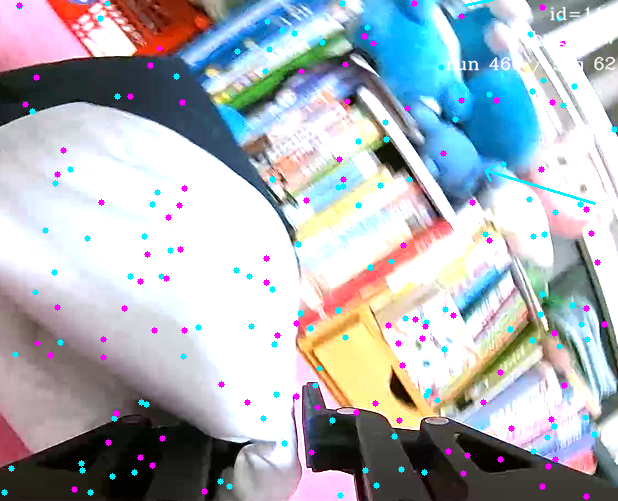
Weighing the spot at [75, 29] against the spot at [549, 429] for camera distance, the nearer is the spot at [75, 29].
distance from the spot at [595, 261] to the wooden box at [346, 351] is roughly 540 mm
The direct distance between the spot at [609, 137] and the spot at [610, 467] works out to 600 mm.
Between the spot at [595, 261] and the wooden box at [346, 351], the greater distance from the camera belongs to the spot at [595, 261].
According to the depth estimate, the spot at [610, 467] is 526 mm from the camera.
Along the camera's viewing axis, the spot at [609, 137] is 571 mm out.
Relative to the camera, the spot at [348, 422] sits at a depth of 91 mm.
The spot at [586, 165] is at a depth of 538 mm.
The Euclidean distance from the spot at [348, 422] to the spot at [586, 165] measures 651 mm.
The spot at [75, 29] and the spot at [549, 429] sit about 882 mm from each other.
